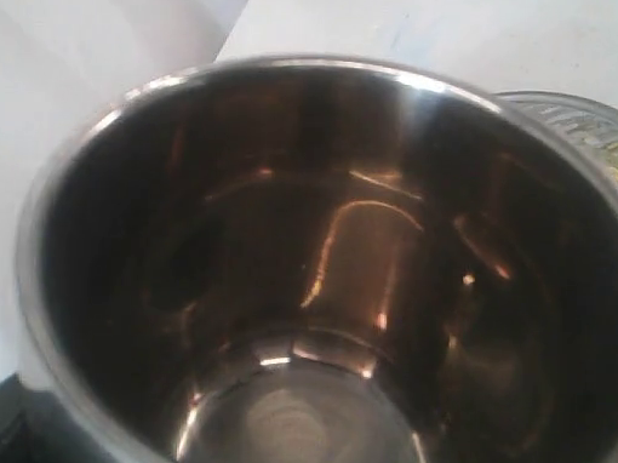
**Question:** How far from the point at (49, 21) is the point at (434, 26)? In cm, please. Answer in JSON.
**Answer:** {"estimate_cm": 35.0}

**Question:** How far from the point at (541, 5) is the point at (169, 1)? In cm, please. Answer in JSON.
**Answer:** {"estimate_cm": 40.1}

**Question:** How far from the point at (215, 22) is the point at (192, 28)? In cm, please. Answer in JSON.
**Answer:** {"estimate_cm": 4.6}

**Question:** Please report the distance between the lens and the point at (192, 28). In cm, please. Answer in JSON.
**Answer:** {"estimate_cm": 69.0}

